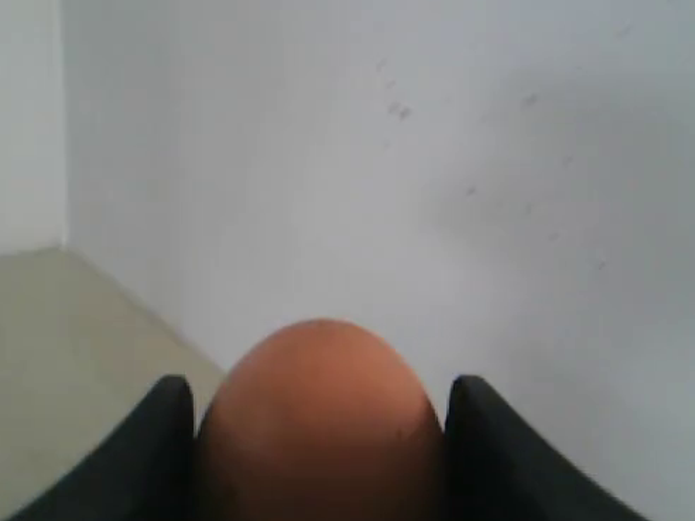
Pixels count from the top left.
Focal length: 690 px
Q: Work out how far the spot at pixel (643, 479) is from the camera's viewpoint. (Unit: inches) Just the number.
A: 15.8
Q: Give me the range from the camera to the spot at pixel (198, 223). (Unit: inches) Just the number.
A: 26.3
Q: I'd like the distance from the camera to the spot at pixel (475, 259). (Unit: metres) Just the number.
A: 0.446
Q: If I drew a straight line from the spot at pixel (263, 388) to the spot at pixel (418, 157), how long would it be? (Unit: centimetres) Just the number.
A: 37.7
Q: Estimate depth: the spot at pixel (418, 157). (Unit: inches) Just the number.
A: 18.1
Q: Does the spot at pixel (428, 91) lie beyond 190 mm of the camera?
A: yes
